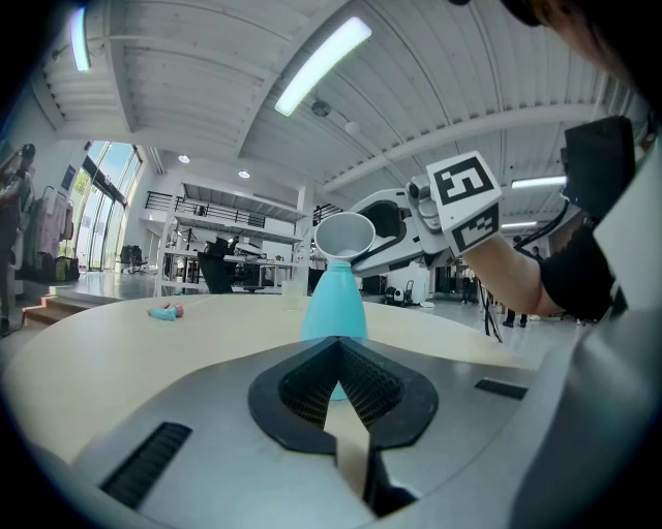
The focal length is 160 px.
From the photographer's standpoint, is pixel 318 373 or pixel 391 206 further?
pixel 391 206

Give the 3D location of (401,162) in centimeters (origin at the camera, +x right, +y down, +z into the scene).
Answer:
(121.9, -180.4, 237.7)

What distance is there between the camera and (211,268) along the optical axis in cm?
132.2

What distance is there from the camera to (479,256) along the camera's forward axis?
0.157 metres

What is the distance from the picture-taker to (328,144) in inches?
84.31

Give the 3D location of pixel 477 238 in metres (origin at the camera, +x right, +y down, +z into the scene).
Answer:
(0.152, -0.027, 0.129)

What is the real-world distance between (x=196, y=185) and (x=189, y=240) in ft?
4.980

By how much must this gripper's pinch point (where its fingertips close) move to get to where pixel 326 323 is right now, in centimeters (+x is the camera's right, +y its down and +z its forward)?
(-1.5, 0.7, 3.9)

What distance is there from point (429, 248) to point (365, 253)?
7.4 cm

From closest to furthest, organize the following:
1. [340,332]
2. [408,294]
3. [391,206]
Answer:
[340,332] < [391,206] < [408,294]

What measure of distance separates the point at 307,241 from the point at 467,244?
8.748ft

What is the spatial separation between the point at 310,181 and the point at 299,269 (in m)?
1.879

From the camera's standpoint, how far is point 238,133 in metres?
1.778

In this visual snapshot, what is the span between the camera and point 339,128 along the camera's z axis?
1.821m

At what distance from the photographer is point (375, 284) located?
5.307 m

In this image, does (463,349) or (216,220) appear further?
(216,220)

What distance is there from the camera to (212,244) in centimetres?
138.5

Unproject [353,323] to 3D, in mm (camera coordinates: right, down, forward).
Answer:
(20, 63, 154)

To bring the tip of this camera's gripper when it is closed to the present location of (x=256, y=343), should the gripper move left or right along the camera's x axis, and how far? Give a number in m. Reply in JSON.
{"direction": "left", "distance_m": 0.142}

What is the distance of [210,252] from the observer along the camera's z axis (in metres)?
1.323

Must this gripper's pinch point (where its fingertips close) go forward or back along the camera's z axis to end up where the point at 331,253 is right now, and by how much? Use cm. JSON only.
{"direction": "forward", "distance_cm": 10.9}

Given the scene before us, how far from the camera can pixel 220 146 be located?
191.8cm

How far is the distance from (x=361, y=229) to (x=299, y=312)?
37.2 cm

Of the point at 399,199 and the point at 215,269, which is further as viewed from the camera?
the point at 215,269

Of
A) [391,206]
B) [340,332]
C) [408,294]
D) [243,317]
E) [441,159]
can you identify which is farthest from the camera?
[408,294]

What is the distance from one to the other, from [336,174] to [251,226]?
2023 mm

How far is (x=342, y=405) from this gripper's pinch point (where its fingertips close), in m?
0.082
